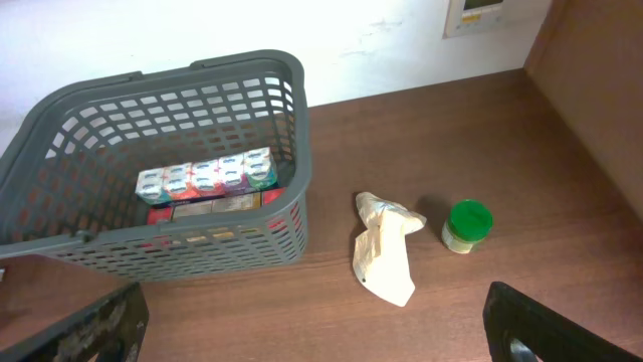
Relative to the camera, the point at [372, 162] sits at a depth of 715 mm.
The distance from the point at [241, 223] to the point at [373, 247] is 268 mm.
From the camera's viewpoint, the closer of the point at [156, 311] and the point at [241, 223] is the point at [241, 223].
